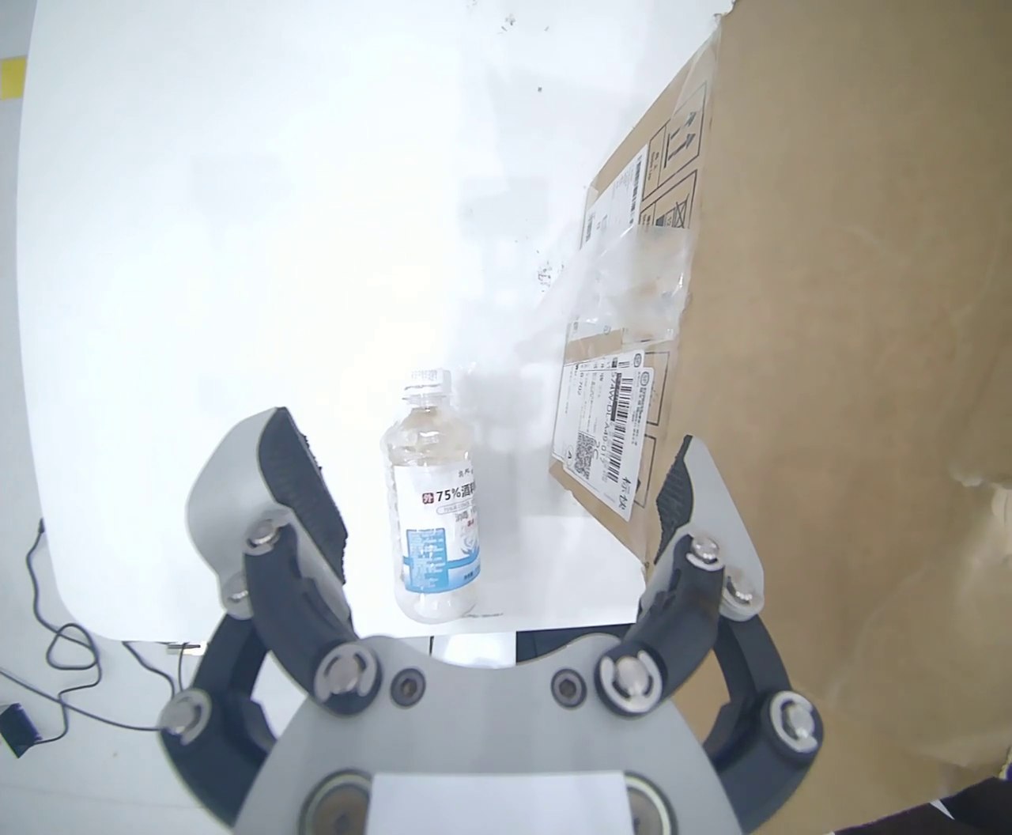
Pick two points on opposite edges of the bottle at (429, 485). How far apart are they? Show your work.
Actual span ~ 18.1 cm
Edges: (423, 370), (438, 621)
Span in the image = sqrt((438 - 423)**2 + (621 - 370)**2) = 251 px
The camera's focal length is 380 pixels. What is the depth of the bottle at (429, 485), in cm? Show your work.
Depth = focal length * actual span / span in the image = 380 * 18.1 / 251 = 27.4 cm
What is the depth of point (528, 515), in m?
0.33
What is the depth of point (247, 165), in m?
0.26
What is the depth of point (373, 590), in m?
0.32
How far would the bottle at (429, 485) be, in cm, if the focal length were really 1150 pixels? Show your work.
Depth = focal length * actual span / span in the image = 1150 * 18.1 / 251 = 82.9 cm
